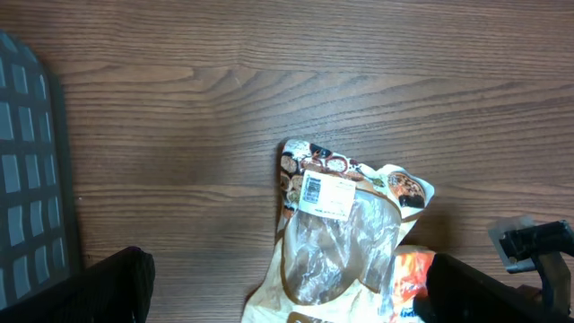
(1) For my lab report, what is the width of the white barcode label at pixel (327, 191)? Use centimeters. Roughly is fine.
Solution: 5 centimeters
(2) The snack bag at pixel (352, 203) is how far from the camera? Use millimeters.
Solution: 271 millimeters
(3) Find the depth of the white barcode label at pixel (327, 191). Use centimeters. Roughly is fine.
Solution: 27 centimeters
